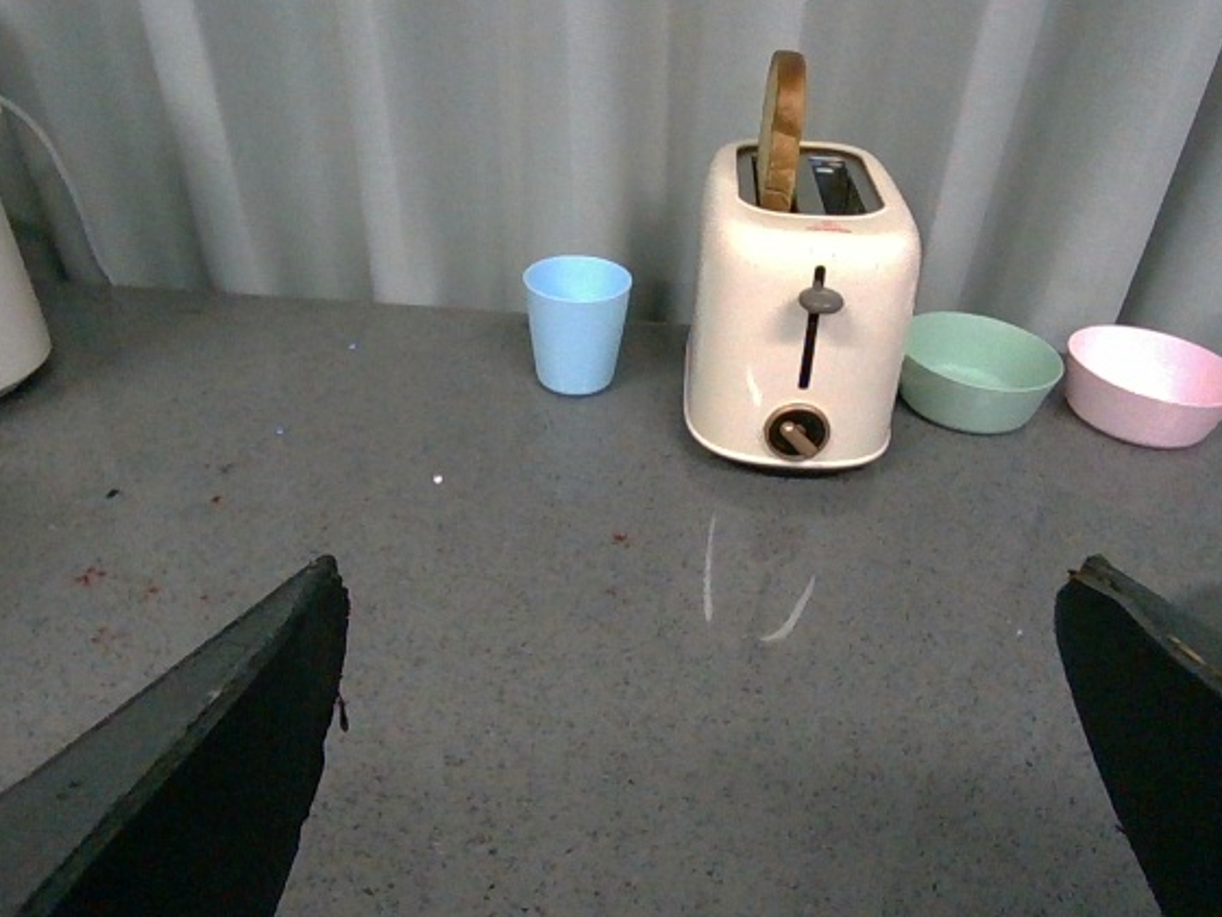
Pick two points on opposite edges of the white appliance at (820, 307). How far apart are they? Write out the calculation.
Physical size ≈ 12.5 cm
Edge pixels: (697, 294), (909, 318)
Apparent size = √((909 - 697)² + (318 - 294)²) = 213 px
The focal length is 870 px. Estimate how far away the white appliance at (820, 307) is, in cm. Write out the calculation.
Depth = focal length × physical size / apparent size = 870 × 12.5 / 213 = 51.1 cm
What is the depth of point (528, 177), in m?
0.72
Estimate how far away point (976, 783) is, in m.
0.38
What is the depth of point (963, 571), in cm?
49.7
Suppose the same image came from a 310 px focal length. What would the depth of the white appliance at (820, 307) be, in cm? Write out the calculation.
Depth = focal length × physical size / apparent size = 310 × 12.5 / 213 = 18.2 cm
